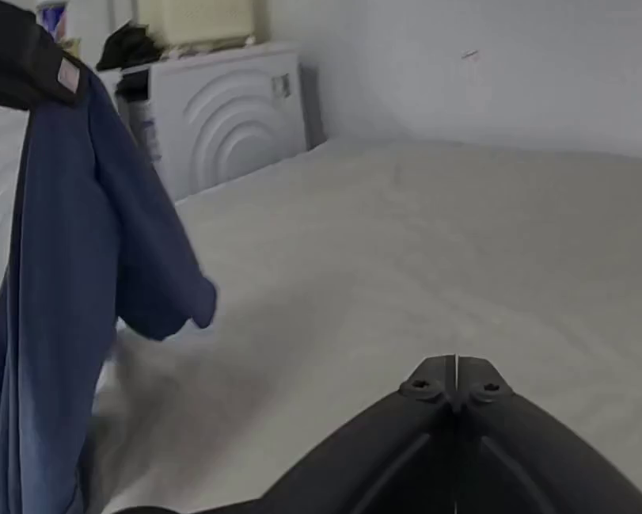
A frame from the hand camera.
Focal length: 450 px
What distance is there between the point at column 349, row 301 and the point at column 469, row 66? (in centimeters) I'd say 90 cm.
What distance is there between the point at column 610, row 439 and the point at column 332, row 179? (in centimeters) I'd say 83 cm.
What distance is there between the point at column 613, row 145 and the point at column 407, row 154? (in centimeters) I'd say 55 cm.
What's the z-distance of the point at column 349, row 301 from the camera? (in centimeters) Around 58 cm.
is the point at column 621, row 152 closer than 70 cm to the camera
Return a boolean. False
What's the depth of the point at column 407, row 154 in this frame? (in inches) Around 45 in.
